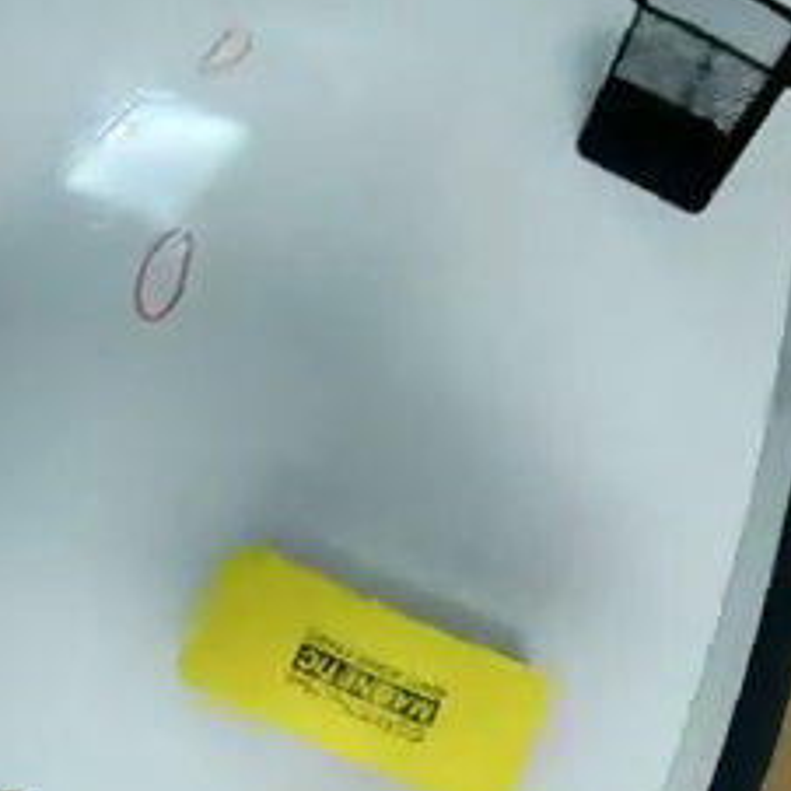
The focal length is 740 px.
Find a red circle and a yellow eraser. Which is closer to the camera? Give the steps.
Red circle: at (173, 246), depth ≈ 27.8 cm
Yellow eraser: at (288, 649), depth ≈ 21.1 cm
Compare the depths: 21.1 < 27.8
Closer to the camera: yellow eraser
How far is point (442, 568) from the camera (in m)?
0.255
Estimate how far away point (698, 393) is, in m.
0.297
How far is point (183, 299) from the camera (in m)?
0.271
